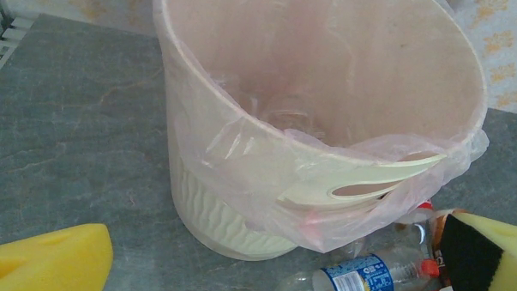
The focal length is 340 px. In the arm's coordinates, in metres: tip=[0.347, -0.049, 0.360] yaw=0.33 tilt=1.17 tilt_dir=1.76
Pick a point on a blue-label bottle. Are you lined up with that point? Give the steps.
Blue-label bottle: pixel (360, 282)
Where the gripper would land if lowered vertically: below the picture
Offset right in the picture ≈ 0.193 m
Offset up in the picture ≈ 0.057 m
Picture right, in the arm's axes = (cos(yaw), sin(yaw)) = (cos(0.33), sin(0.33)) = (0.946, 0.324)
Picture up, in the arm's axes = (-sin(yaw), cos(yaw)) = (-0.324, 0.946)
Move = offset right × picture right + offset up × picture up = 0.193 × (0.946, 0.324) + 0.057 × (-0.324, 0.946) = (0.164, 0.116) m
New position = tip + move = (0.347, -0.049) + (0.164, 0.116) = (0.511, 0.067) m
Distance to move = √(0.164² + 0.116²) = 0.201 m
Lined up (within 0.02 m)? 0.201 ≥ 0.02, so no
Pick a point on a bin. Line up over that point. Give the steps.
Bin: pixel (197, 157)
Where the gripper would land if lowered vertically: below the picture
Offset right in the picture ≈ -0.020 m
Offset up in the picture ≈ 0.067 m
Picture right, in the arm's axes = (cos(yaw), sin(yaw)) = (cos(0.33), sin(0.33)) = (0.946, 0.324)
Picture up, in the arm's axes = (-sin(yaw), cos(yaw)) = (-0.324, 0.946)
Move = offset right × picture right + offset up × picture up = -0.020 × (0.946, 0.324) + 0.067 × (-0.324, 0.946) = (-0.041, 0.057) m
New position = tip + move = (0.347, -0.049) + (-0.041, 0.057) = (0.306, 0.008) m
Distance to move = √((-0.041)² + 0.057²) = 0.070 m
Lined up before the move (within 0.02 m)? 0.070 ≥ 0.02, so no
